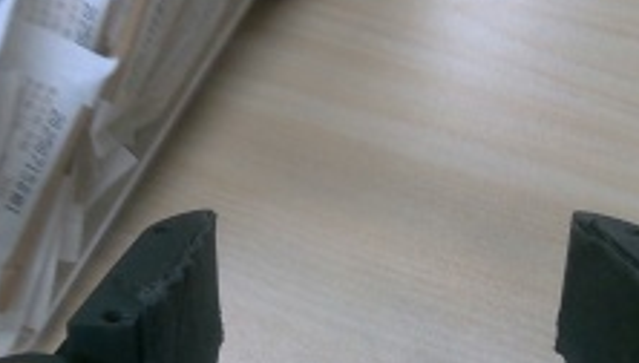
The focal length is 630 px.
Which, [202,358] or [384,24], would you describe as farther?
[384,24]

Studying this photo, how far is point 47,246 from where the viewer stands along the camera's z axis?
0.410 feet

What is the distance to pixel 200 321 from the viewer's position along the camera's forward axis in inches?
3.29

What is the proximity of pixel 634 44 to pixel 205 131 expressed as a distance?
12.7cm

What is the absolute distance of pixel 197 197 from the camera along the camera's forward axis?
0.15 m

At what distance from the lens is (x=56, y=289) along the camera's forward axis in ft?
0.42

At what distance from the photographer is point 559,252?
142 millimetres

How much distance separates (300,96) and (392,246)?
0.173 feet

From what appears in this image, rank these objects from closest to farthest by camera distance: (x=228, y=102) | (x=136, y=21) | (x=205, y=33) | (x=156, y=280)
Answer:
(x=156, y=280)
(x=136, y=21)
(x=205, y=33)
(x=228, y=102)

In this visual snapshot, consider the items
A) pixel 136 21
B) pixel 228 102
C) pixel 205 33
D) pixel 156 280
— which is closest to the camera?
pixel 156 280

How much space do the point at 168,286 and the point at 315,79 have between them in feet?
0.37

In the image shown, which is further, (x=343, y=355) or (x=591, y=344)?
(x=343, y=355)

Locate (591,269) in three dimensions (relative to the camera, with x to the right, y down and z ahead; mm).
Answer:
(38, 12, 85)

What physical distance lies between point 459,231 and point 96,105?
83 mm

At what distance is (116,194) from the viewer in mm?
139

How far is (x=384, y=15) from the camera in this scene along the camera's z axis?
0.632 ft

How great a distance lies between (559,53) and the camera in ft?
0.60

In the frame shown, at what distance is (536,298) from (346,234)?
0.04 meters

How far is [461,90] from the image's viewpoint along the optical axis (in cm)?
17.3

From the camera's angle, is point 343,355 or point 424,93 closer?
point 343,355

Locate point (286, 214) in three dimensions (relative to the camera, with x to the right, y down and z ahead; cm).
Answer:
(-0.8, 0.8, 14.9)

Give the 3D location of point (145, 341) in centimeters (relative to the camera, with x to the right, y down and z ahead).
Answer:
(-1.8, 1.7, 6.6)

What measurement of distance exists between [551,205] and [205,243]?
9.5 cm
